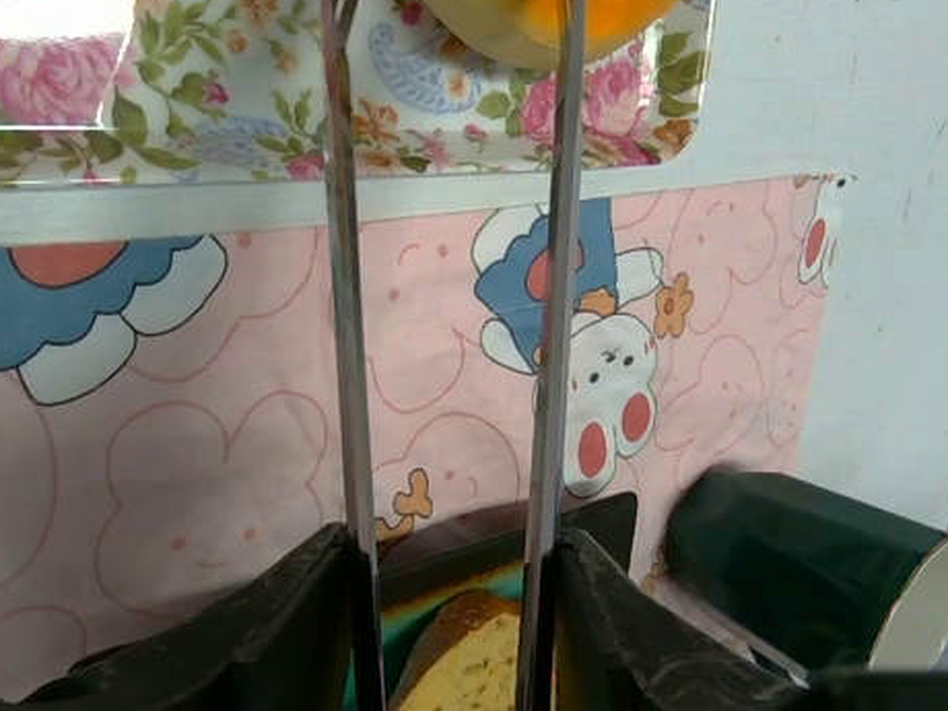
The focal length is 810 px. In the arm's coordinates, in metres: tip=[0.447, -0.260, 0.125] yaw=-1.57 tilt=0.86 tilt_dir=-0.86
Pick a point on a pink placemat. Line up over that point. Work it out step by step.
Pink placemat: at (89, 431)
Spot straight below the gripper: (219, 412)
Gap right in the picture ≈ -0.033 m
Gap up in the picture ≈ 0.002 m
Picture right, in the arm's axes = (cos(yaw), sin(yaw)) = (cos(-1.57), sin(-1.57)) = (0.001, -1.000)
Picture up, in the arm's axes = (-sin(yaw), cos(yaw)) = (1.000, 0.001)
Move = gap right × picture right + gap up × picture up = -0.033 × (0.001, -1.000) + 0.002 × (1.000, 0.001) = (0.002, 0.033) m
Target = tip + move = (0.447, -0.260) + (0.002, 0.033) = (0.449, -0.227) m
Length of the move = √(0.002² + 0.033²) = 0.033 m
Lined up before moving (within 0.02 m)? 0.033 ≥ 0.02, so no
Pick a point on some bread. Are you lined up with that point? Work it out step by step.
Bread: at (450, 705)
Spot straight below the gripper: (219, 412)
Gap right in the picture ≈ 0.054 m
Gap up in the picture ≈ -0.108 m
Picture right, in the arm's axes = (cos(yaw), sin(yaw)) = (cos(-1.57), sin(-1.57)) = (0.001, -1.000)
Picture up, in the arm's axes = (-sin(yaw), cos(yaw)) = (1.000, 0.001)
Move = gap right × picture right + gap up × picture up = 0.054 × (0.001, -1.000) + (-0.108) × (1.000, 0.001) = (-0.108, -0.054) m
Target = tip + move = (0.447, -0.260) + (-0.108, -0.054) = (0.339, -0.314) m
Length of the move = √((-0.108)² + (-0.054)²) = 0.121 m
Lined up (within 0.02 m)? 0.121 ≥ 0.02, so no
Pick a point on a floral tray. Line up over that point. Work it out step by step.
Floral tray: at (116, 66)
Spot straight below the gripper: (219, 412)
Gap right in the picture ≈ -0.016 m
Gap up in the picture ≈ 0.086 m
Picture right, in the arm's axes = (cos(yaw), sin(yaw)) = (cos(-1.57), sin(-1.57)) = (0.001, -1.000)
Picture up, in the arm's axes = (-sin(yaw), cos(yaw)) = (1.000, 0.001)
Move = gap right × picture right + gap up × picture up = -0.016 × (0.001, -1.000) + 0.086 × (1.000, 0.001) = (0.086, 0.016) m
Target = tip + move = (0.447, -0.260) + (0.086, 0.016) = (0.533, -0.244) m
Length of the move = √(0.086² + 0.016²) = 0.087 m
Lined up before moving (within 0.02 m)? 0.087 ≥ 0.02, so no
